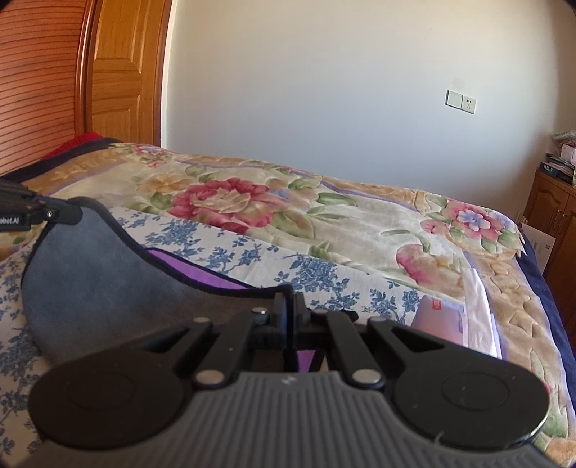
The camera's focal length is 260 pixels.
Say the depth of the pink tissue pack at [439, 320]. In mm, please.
In camera coordinates, the pink tissue pack at [439, 320] has a depth of 201 mm.
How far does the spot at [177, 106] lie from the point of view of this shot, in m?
From where the picture was taken, the spot at [177, 106] is about 1.638 m away.
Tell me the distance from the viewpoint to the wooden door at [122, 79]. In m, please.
Along the camera's viewing axis, the wooden door at [122, 79] is 1.220 m out.
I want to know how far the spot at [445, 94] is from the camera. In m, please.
The spot at [445, 94] lies at roughly 1.081 m from the camera.
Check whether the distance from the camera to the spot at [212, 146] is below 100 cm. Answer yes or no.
No
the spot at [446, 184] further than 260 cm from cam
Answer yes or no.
No
